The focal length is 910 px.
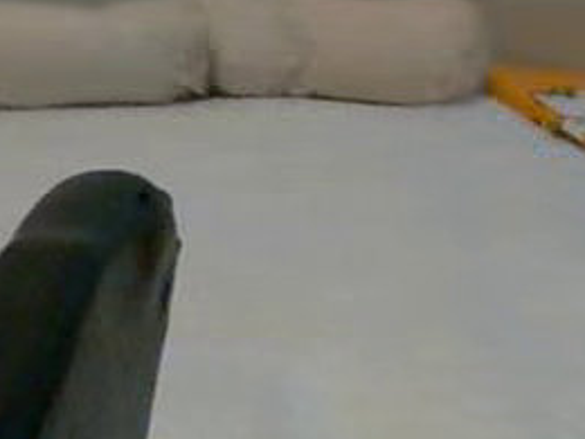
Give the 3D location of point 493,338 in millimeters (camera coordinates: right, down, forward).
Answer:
(129, 76, 586)

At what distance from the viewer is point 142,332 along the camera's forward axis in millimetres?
92

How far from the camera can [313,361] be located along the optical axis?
0.563m

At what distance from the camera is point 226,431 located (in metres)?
0.496

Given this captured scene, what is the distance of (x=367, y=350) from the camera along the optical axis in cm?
57.4

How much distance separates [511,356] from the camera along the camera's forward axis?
565 millimetres

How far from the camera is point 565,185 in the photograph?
85.3cm

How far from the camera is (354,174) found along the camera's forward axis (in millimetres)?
879

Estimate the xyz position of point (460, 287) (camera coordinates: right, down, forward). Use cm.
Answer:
(12.0, 4.8, 65.4)

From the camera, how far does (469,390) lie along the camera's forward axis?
1.740 ft

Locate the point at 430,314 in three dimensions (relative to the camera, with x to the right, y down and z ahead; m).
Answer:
(0.094, 0.063, 0.618)

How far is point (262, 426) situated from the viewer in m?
0.498
